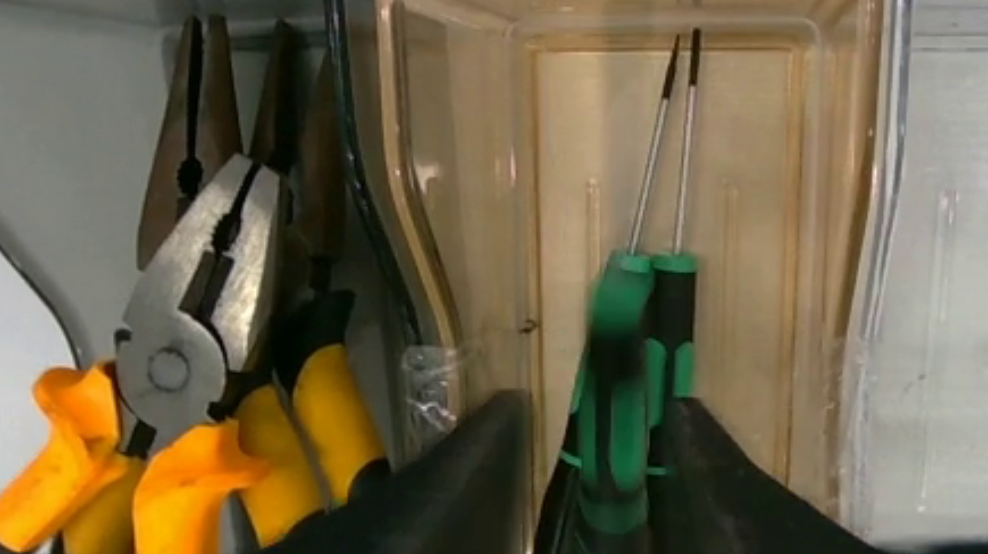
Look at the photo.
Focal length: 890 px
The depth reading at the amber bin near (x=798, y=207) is 202 mm.
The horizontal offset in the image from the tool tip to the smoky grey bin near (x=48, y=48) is 111 mm to the left.
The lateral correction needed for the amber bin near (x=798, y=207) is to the right.
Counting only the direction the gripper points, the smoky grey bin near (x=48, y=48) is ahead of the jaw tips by 69 mm.
